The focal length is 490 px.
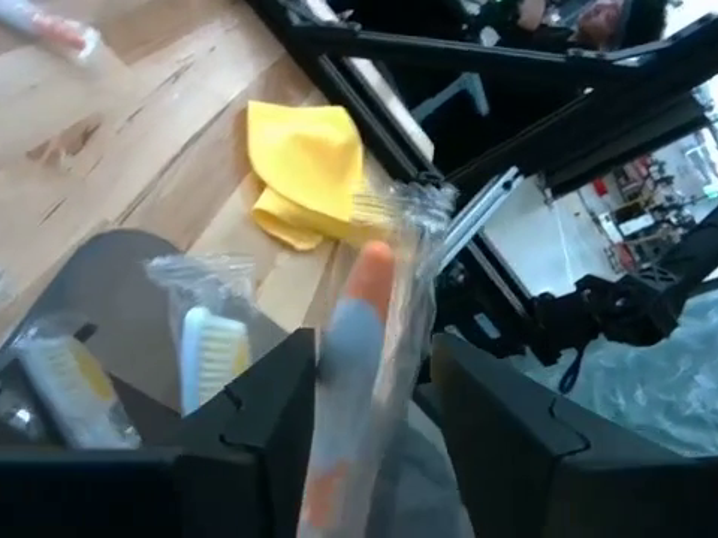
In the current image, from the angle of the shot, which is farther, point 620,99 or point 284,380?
point 620,99

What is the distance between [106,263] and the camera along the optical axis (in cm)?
14.0

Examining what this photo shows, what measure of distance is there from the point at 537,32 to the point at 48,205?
1957mm

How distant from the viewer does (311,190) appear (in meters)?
0.357

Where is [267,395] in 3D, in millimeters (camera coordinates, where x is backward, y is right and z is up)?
(-72, -14, -19)

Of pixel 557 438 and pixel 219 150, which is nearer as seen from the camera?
pixel 557 438

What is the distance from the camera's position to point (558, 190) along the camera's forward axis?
226.26 inches

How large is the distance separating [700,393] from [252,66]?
6.748 feet

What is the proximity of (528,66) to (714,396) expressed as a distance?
6.145 ft

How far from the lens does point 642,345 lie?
0.598 metres

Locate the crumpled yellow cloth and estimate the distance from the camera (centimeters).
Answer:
(301,171), 35.7 centimeters

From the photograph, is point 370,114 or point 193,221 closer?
point 193,221

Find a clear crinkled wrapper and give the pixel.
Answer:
(361,323)

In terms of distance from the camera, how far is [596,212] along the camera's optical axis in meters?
5.581

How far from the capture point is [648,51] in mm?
423

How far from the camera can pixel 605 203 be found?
5.589m

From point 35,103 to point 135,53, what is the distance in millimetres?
93

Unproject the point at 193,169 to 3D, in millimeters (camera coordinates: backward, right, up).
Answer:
(-301, -105, 63)

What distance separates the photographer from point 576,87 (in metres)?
0.448
